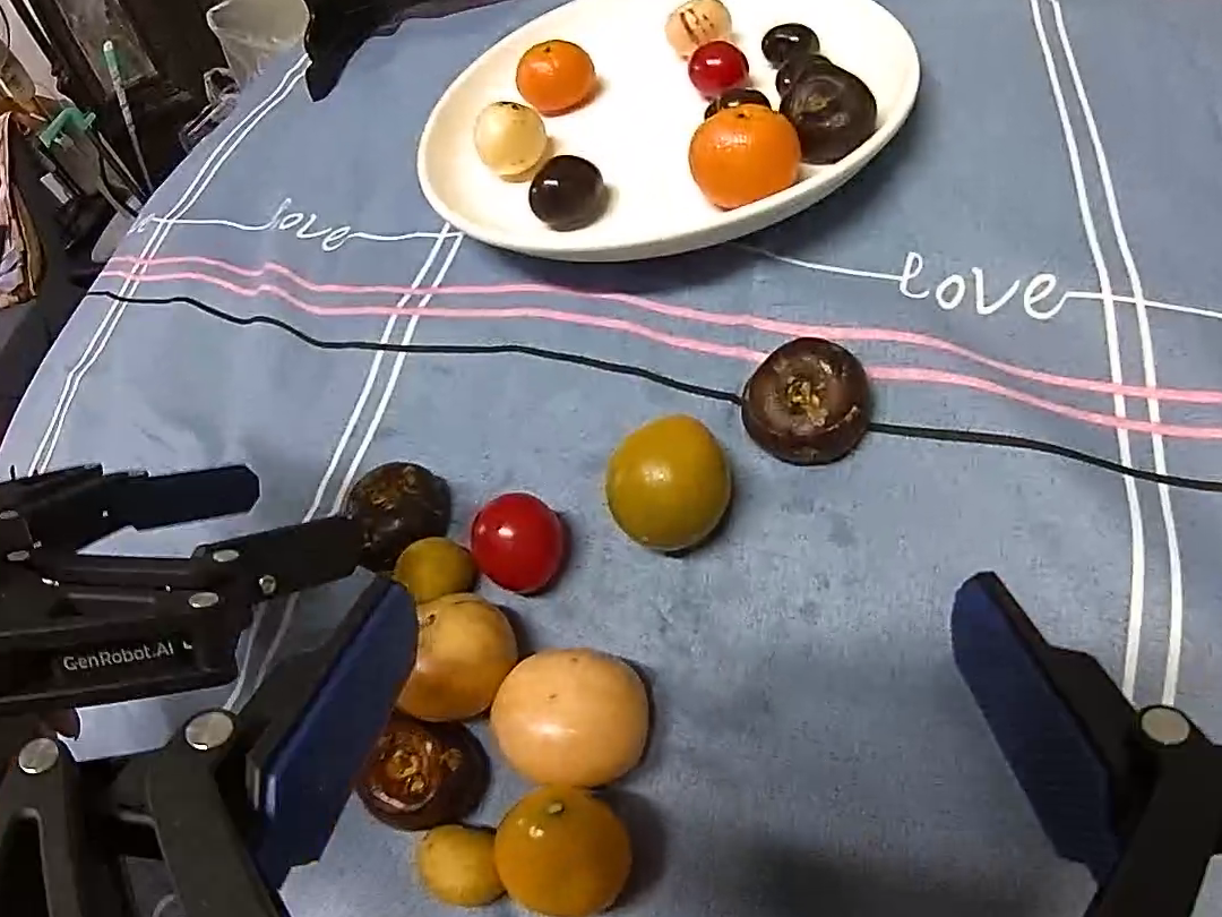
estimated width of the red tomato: 3.3 cm
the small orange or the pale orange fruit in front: The small orange
